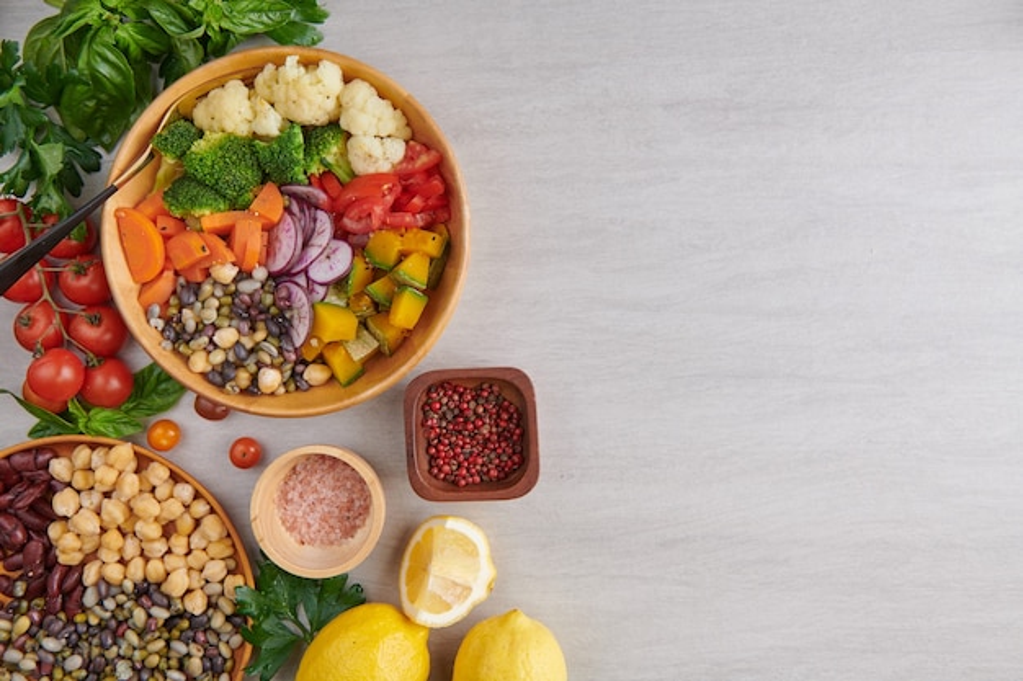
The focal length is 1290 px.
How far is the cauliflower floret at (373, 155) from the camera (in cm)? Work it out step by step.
Endpoints: (347, 154), (405, 154)
True size ≈ 3.7 cm
Size in the image = 405 − 347 = 58 px
Distance = focal length × true size ÷ size in the image = 1290 × 3.7 ÷ 58 = 82.3 cm
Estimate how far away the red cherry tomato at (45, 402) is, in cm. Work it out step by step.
Endpoints: (21, 387), (66, 409)
True size ≈ 3.4 cm
Size in the image = √((66 − 21)² + (409 − 387)²) = 50 px
Distance = focal length × true size ÷ size in the image = 1290 × 3.4 ÷ 50 = 87.7 cm
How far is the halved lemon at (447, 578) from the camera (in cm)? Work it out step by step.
Endpoints: (446, 515), (446, 627)
True size ≈ 7.3 cm
Size in the image = 627 − 515 = 112 px
Distance = focal length × true size ÷ size in the image = 1290 × 7.3 ÷ 112 = 84.1 cm
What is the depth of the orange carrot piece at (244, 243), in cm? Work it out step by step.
Endpoints: (250, 216), (245, 271)
True size ≈ 3.6 cm
Size in the image = √((250 − 245)² + (271 − 216)²) = 55 px
Distance = focal length × true size ÷ size in the image = 1290 × 3.6 ÷ 55 = 84.4 cm
